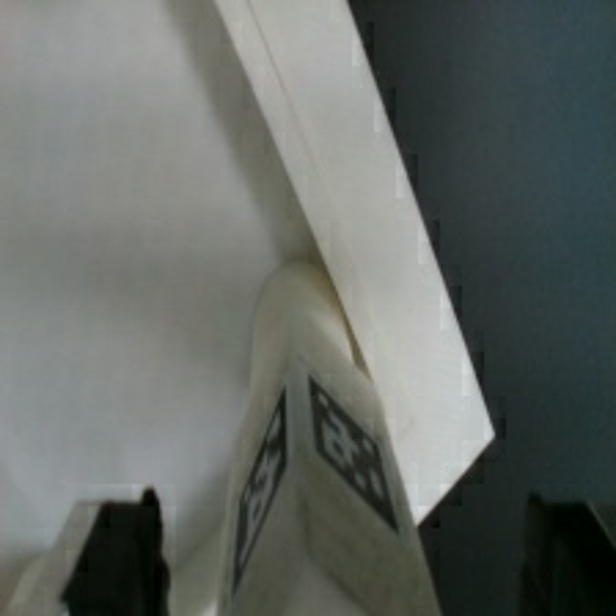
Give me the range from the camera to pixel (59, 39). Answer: 13.2 centimetres
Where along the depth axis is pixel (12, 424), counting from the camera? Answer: 15.7 centimetres
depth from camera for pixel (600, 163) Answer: 15.6 centimetres
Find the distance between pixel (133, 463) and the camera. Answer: 16.4 centimetres
